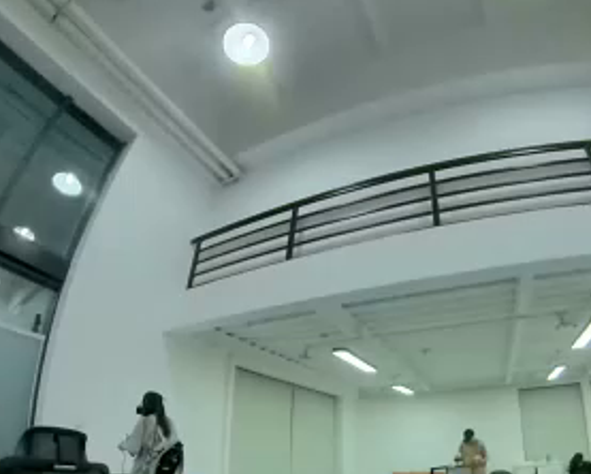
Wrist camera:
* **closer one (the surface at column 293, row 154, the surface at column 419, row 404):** The surface at column 293, row 154
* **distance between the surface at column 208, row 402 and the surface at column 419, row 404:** 13.5 feet
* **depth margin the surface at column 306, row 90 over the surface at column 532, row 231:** 6.8 feet
